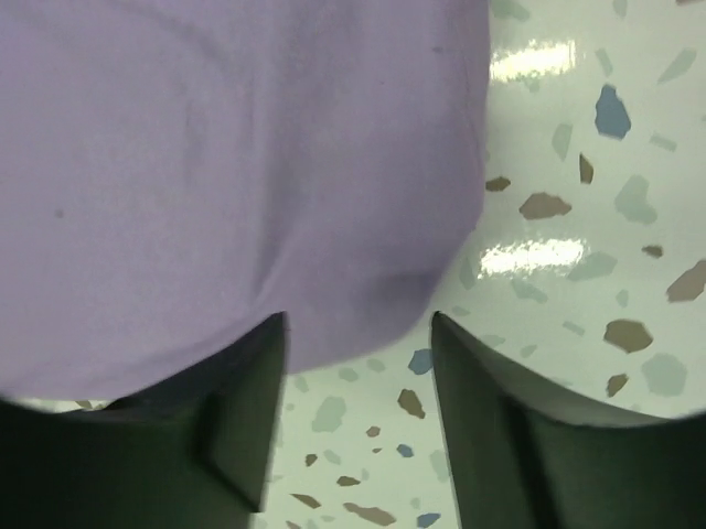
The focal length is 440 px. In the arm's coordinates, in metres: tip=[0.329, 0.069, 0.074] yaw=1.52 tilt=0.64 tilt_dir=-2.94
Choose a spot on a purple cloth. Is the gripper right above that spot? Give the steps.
Purple cloth: pixel (222, 164)
Where the gripper would land: (383, 275)
Error right in the picture: about -0.078 m
Error up in the picture: about 0.052 m
Picture right, in the arm's axes = (cos(yaw), sin(yaw)) = (cos(1.52), sin(1.52)) = (0.051, 0.999)
Picture up, in the arm's axes = (-sin(yaw), cos(yaw)) = (-0.999, 0.051)
Move = error right * picture right + error up * picture up = -0.078 * (0.051, 0.999) + 0.052 * (-0.999, 0.051) = (-0.056, -0.075) m
New position = tip + move = (0.329, 0.069) + (-0.056, -0.075) = (0.273, -0.006) m
Length of the move = sqrt((-0.056)^2 + (-0.075)^2) = 0.094 m
Lined up (within 0.02 m)? 0.094 >= 0.02, so no
